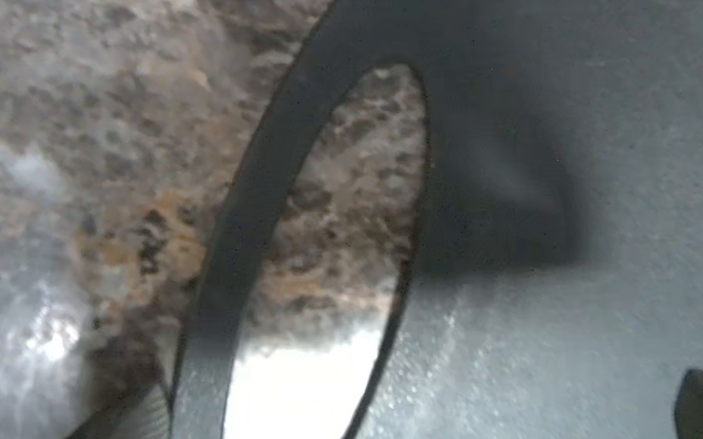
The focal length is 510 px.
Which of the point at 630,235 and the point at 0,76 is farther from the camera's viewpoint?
the point at 630,235

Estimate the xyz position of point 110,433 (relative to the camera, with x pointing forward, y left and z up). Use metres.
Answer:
(0.092, 0.037, -0.030)

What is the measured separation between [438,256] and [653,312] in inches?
2.25

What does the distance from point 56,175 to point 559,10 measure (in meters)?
0.100

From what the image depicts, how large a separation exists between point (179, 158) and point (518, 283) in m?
0.075

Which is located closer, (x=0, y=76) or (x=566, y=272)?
(x=0, y=76)

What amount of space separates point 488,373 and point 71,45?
0.340ft

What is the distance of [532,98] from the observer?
102mm

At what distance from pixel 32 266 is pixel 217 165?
0.035 m

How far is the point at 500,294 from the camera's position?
0.115 meters

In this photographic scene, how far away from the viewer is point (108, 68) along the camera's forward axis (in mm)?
91

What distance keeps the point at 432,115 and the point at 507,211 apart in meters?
0.026

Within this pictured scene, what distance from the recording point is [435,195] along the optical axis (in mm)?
106

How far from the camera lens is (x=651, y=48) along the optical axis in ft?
0.332

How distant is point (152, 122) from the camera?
95mm

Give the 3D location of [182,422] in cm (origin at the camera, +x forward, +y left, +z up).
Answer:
(11.4, 3.2, -3.6)

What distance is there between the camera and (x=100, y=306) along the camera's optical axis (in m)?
0.104

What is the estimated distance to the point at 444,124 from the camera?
0.333 ft

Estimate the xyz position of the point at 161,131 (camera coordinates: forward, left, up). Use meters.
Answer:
(0.096, 0.034, 0.016)

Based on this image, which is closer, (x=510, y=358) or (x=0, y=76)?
(x=0, y=76)

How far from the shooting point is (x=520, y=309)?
116mm
